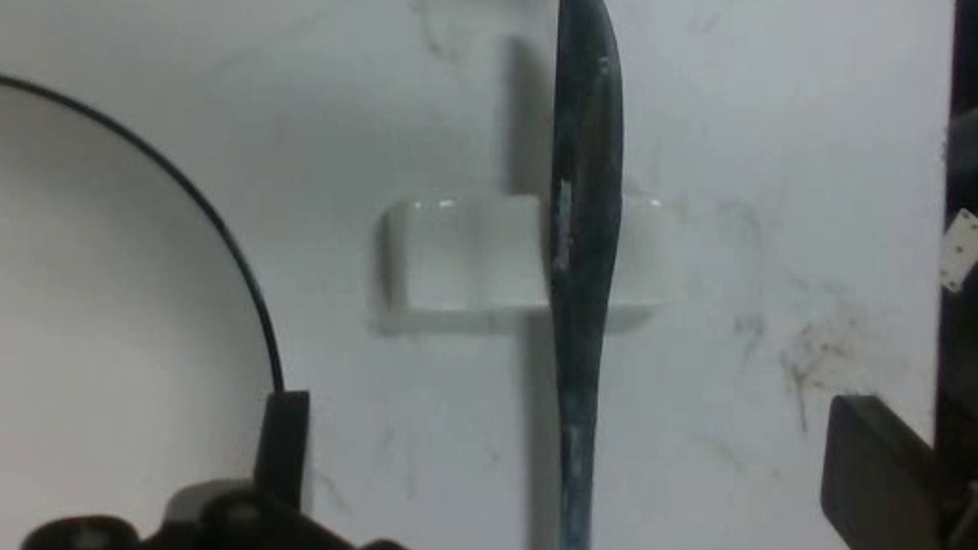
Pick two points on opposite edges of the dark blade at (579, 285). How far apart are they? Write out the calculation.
Physical size ≈ 1.6 cm
Opposite edges: (551, 285), (610, 287)
Size in pixels = √((610 - 551)² + (287 - 285)²) = 59 px
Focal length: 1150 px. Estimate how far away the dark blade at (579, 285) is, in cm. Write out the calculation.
Distance from the camera = focal length · physical size / size in pixels = 1150 · 1.6 / 59 = 31.2 cm
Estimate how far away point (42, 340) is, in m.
0.31
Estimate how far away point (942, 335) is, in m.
0.34
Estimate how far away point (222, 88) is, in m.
0.33
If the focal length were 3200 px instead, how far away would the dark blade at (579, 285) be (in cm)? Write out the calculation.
Distance from the camera = focal length · physical size / size in pixels = 3200 · 1.6 / 59 = 86.8 cm
